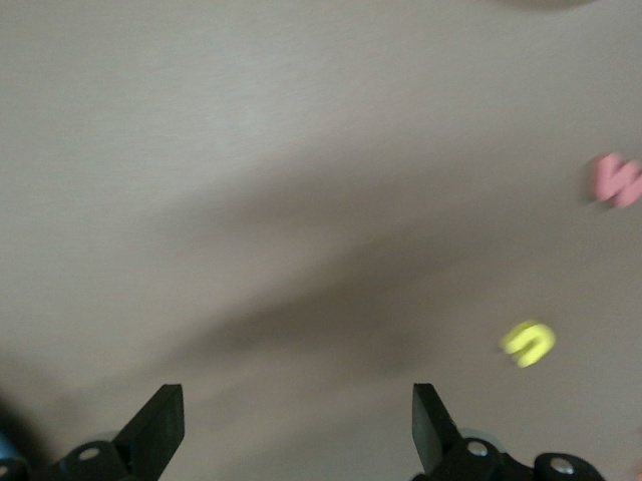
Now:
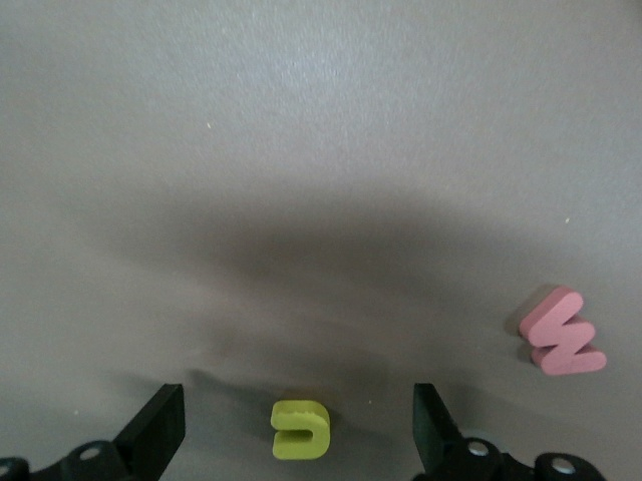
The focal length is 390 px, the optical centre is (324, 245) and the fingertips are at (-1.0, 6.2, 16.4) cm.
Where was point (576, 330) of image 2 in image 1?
[623, 173]
